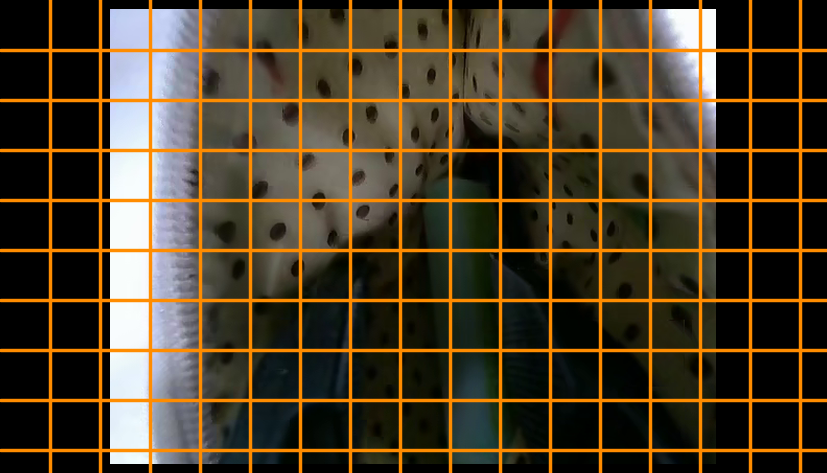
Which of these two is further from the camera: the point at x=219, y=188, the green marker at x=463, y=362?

The green marker at x=463, y=362

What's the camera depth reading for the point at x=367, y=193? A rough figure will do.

Roughly 9 cm

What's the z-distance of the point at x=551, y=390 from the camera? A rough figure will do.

Roughly 7 cm

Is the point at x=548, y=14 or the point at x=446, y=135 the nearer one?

The point at x=548, y=14

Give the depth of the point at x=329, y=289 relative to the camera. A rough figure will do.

Roughly 8 cm

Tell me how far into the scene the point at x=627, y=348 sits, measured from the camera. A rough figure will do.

Roughly 7 cm

